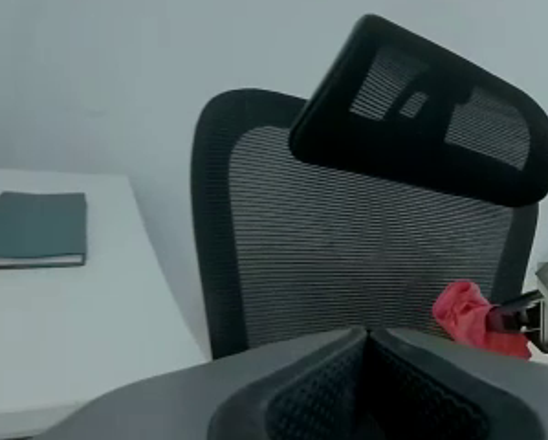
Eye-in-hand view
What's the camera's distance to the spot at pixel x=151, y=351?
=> approximately 9.0 in
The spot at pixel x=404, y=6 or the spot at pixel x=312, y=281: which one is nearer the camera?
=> the spot at pixel x=312, y=281
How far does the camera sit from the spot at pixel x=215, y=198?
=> approximately 11.1 in
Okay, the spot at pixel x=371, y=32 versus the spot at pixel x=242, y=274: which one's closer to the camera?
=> the spot at pixel x=371, y=32
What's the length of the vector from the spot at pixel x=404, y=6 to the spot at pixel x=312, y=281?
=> approximately 24.2 in
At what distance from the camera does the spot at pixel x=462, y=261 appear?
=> approximately 13.0 in
